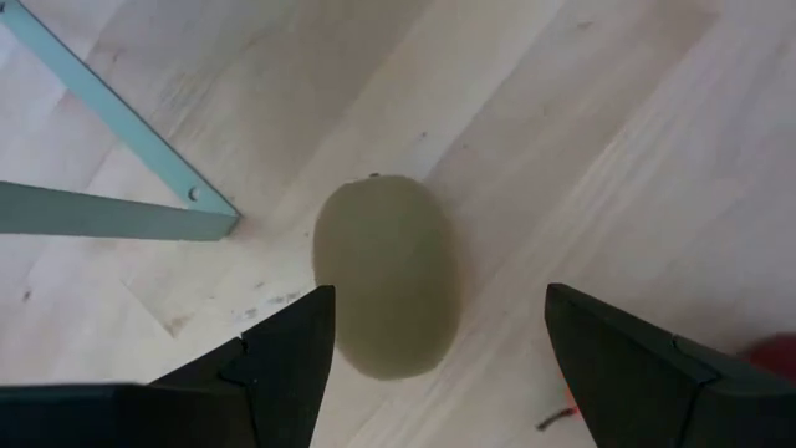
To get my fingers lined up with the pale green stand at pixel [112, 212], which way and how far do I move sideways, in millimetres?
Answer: About 99 millimetres left.
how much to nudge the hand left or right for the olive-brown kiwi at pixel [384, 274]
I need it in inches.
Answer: It's 0.6 inches left.
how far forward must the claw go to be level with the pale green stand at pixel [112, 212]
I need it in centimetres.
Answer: 1.9 centimetres more.
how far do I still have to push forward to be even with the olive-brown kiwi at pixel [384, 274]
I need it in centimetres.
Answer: Roughly 4.0 centimetres ahead of the tips.
